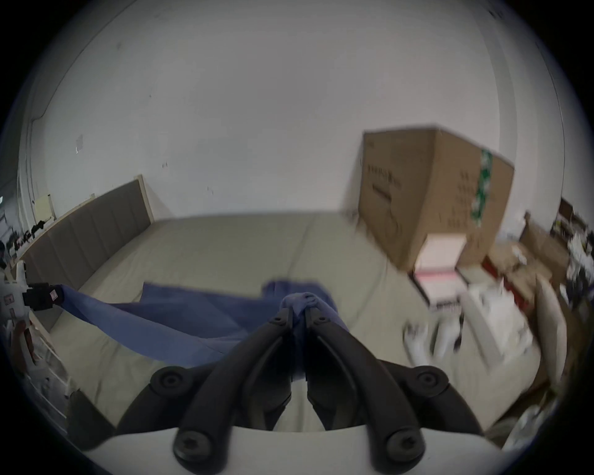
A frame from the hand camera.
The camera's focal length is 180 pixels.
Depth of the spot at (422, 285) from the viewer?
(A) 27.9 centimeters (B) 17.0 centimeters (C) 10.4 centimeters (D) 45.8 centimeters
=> D
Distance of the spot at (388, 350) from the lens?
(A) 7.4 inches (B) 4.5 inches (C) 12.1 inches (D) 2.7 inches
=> C
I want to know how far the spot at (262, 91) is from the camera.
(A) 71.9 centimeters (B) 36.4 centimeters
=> A
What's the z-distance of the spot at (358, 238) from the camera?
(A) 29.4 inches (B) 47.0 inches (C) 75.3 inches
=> A
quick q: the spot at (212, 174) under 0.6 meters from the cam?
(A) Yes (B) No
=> B
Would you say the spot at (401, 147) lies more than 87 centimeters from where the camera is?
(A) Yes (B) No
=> B
